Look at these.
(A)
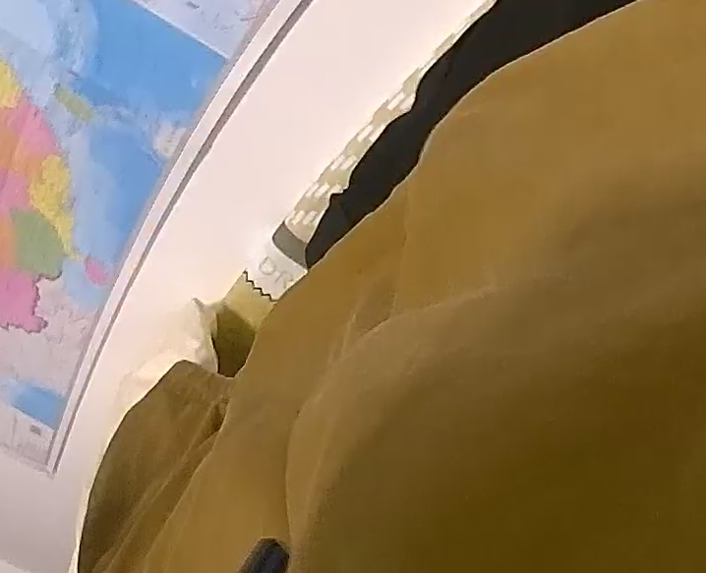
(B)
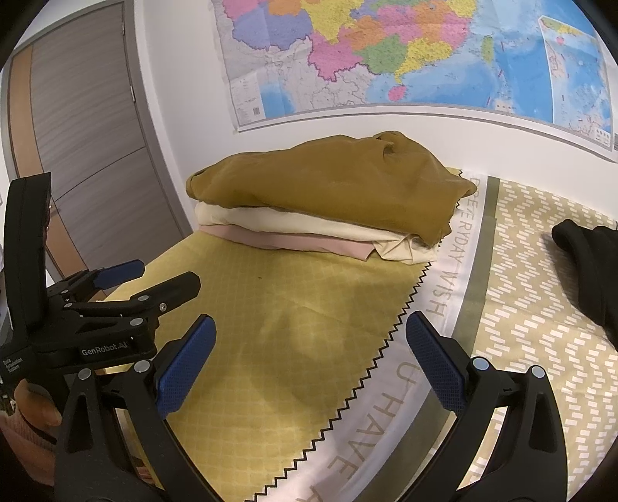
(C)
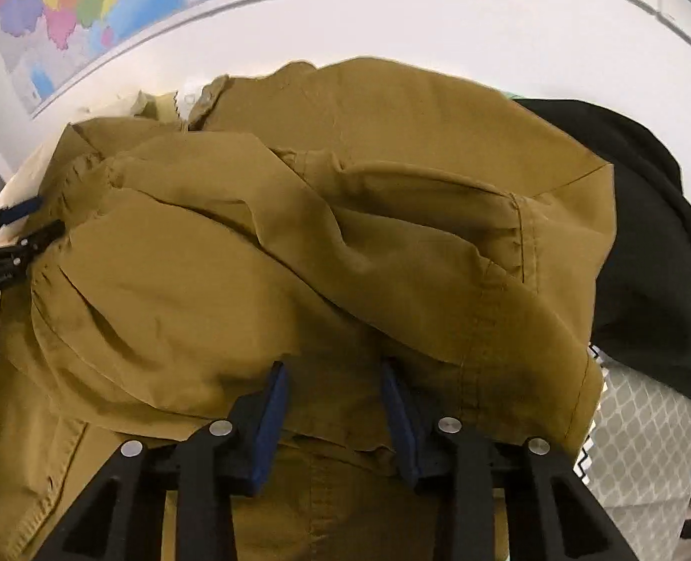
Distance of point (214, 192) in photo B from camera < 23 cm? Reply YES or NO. NO.
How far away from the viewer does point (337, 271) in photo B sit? ~28.0 cm.
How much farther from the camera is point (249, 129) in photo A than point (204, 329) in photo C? 36.7 cm.
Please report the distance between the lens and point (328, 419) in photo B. ~14.1 cm.
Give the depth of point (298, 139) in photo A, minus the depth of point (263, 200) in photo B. 15.5 cm.
